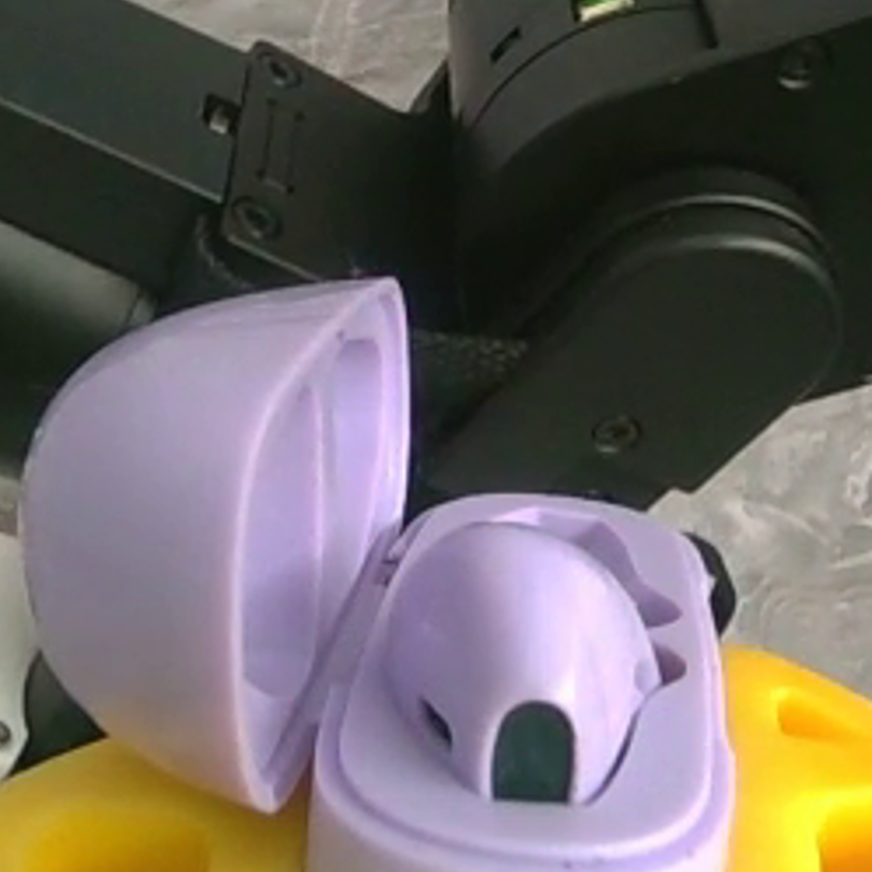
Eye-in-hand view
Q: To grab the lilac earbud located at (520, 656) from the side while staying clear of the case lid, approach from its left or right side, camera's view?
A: right
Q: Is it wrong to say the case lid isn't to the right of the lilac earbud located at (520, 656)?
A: no
